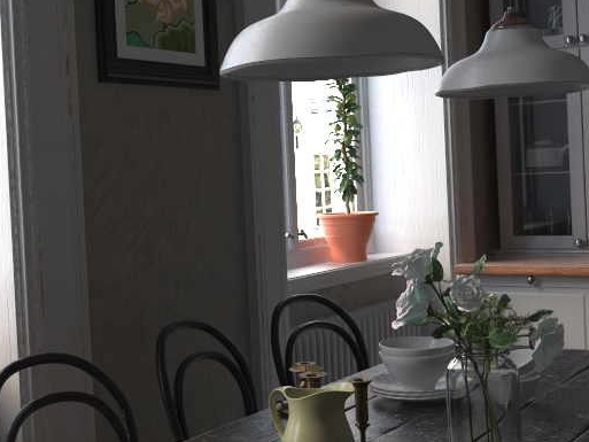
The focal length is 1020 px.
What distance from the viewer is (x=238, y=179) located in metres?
3.11

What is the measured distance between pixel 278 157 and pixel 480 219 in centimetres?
180

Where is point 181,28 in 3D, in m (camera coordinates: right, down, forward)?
(-0.32, -0.55, 2.87)

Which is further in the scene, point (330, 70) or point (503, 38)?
point (503, 38)

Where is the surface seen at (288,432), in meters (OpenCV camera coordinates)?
(-0.01, 0.38, 1.84)

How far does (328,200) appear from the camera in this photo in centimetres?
1155

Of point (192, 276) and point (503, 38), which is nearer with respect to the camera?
point (503, 38)

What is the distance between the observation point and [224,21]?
3.06 meters

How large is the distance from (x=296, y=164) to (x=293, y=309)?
725 cm

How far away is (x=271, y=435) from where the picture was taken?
2175 millimetres

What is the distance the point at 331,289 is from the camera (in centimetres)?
402

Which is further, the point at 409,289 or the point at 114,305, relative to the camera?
the point at 114,305

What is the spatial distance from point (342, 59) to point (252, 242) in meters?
1.64

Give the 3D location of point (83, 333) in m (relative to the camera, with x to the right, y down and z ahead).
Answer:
(-0.52, 0.28, 2.48)

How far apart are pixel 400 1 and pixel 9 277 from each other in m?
2.69

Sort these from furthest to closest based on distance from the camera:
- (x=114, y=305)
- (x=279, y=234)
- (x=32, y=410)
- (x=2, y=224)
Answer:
(x=279, y=234)
(x=114, y=305)
(x=2, y=224)
(x=32, y=410)

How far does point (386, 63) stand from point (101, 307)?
110cm

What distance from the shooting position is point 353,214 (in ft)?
13.6

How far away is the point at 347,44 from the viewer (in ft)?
5.05

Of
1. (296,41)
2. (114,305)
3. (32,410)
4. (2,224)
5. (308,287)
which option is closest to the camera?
(296,41)

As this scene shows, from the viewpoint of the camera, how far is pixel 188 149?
9.52 ft

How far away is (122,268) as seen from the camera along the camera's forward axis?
2650mm

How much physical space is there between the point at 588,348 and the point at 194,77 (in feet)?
7.08
